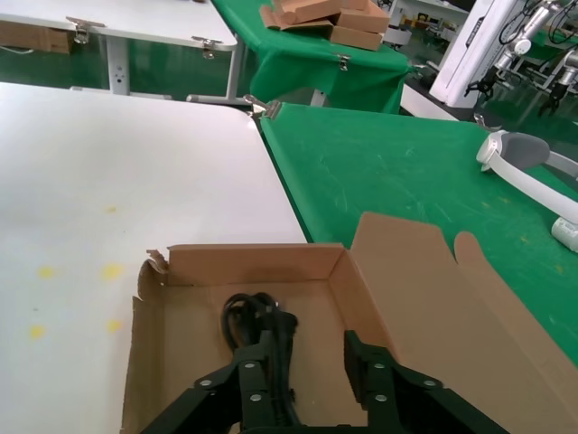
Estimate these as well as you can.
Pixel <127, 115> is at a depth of 54.0 cm.
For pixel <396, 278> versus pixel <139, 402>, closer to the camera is pixel <139, 402>.
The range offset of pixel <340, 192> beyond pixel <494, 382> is 21.3 cm.
